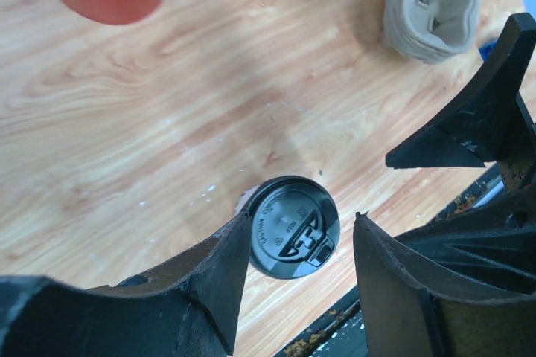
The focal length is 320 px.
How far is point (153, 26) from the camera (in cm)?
32.6
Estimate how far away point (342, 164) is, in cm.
41.4
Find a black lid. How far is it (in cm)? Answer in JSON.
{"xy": [291, 208], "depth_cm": 26.5}
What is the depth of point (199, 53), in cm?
34.4
